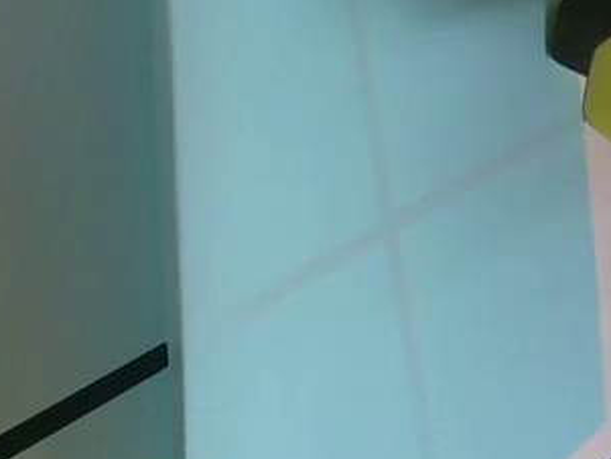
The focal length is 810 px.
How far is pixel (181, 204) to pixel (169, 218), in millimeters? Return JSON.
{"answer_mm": 3}
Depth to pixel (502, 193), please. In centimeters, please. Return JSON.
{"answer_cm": 18.5}
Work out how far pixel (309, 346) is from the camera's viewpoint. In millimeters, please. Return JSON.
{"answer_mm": 145}
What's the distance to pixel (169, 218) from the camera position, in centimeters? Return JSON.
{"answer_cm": 12.0}
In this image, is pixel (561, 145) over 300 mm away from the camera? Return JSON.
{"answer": false}
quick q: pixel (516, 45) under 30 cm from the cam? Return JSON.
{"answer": true}
